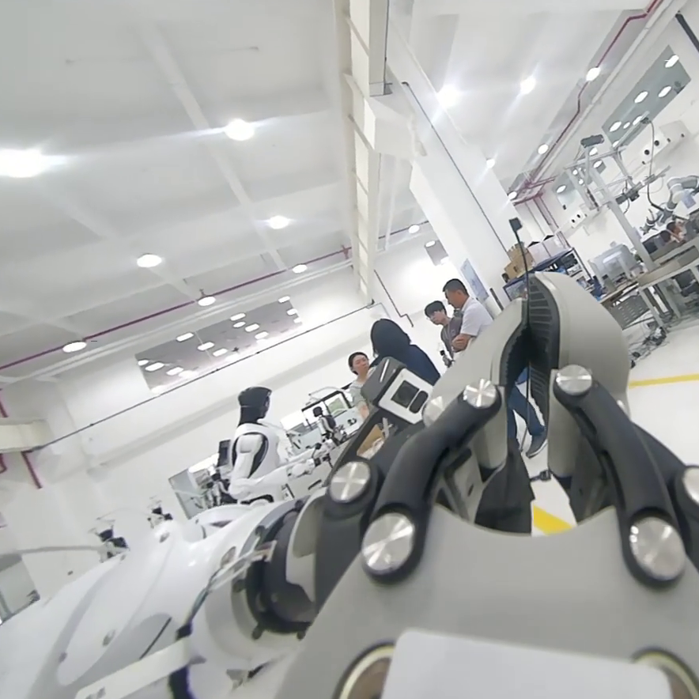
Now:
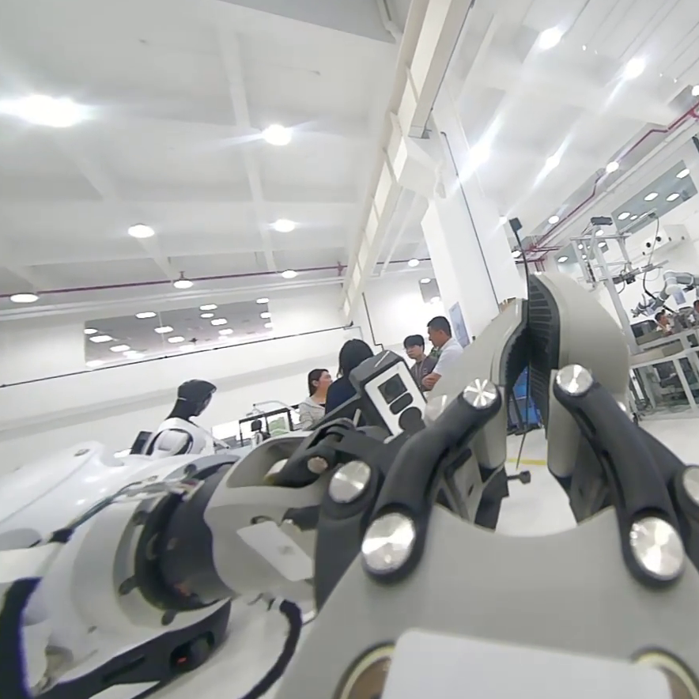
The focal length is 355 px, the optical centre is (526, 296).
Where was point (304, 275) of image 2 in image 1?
[314, 266]
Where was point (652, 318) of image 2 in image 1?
[664, 229]
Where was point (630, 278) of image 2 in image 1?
[634, 195]
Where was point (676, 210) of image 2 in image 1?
[670, 106]
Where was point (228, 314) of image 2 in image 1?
[257, 319]
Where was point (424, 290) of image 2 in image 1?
[431, 253]
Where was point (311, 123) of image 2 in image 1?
[267, 108]
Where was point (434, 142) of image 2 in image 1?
[398, 96]
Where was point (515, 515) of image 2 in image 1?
hidden
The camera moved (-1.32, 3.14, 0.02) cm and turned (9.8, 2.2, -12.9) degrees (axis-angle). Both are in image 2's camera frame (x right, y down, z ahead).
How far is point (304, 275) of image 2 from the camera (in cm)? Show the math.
Same point in image 1: (314, 266)
Lens distortion: small
Corrected for the turn = (314, 266) rotated by (-9.8, -2.2, 12.9) degrees = (303, 278)
Disparity in y = 278 - 275 = 3 px, too small to triangulate
Depth ≈ 617.5 cm
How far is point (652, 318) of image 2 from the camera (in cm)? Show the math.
Same point in image 1: (664, 229)
Lens distortion: small
Corrected for the turn = (664, 229) rotated by (-9.8, -2.2, 12.9) degrees = (652, 321)
Disparity in y = 321 - 318 = 3 px, too small to triangulate
Depth ≈ 420.9 cm
